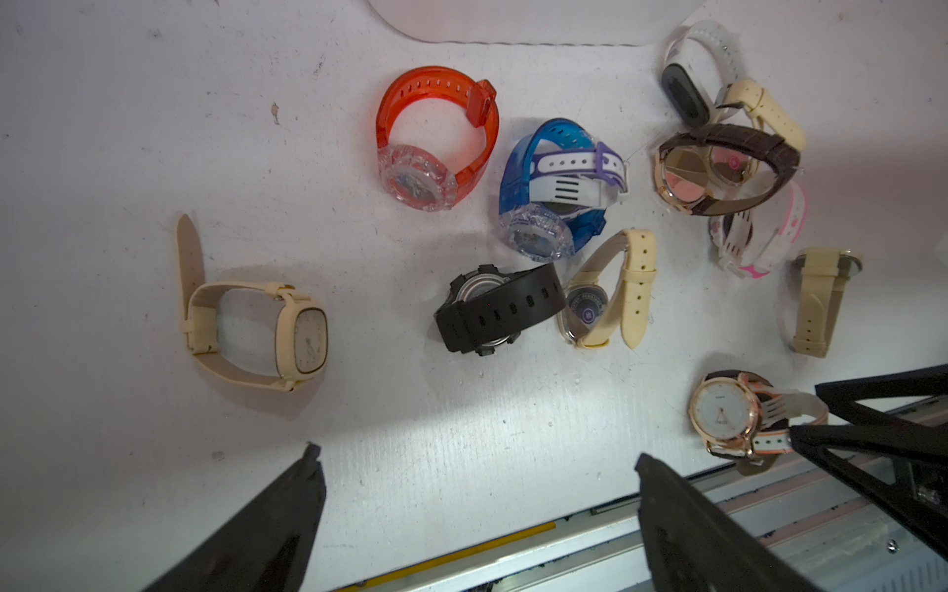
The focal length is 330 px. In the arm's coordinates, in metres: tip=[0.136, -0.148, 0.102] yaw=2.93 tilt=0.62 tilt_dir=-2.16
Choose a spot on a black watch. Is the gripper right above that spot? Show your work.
Black watch: pixel (498, 307)
Going straight down, the gripper lands at: (433, 405)
Error right in the picture ~ 0.020 m
Error up in the picture ~ 0.048 m
Picture right, in the arm's axes = (cos(yaw), sin(yaw)) = (cos(2.93), sin(2.93)) = (-0.978, 0.210)
Picture up, in the arm's axes = (-sin(yaw), cos(yaw)) = (-0.210, -0.978)
Move = error right * picture right + error up * picture up = 0.020 * (-0.978, 0.210) + 0.048 * (-0.210, -0.978) = (-0.030, -0.043) m
Target = tip + move = (0.136, -0.148) + (-0.030, -0.043) = (0.106, -0.191) m
Distance to move = sqrt((-0.030)**2 + (-0.043)**2) = 0.052 m
Lined up (within 0.02 m)? 0.052 >= 0.02, so no
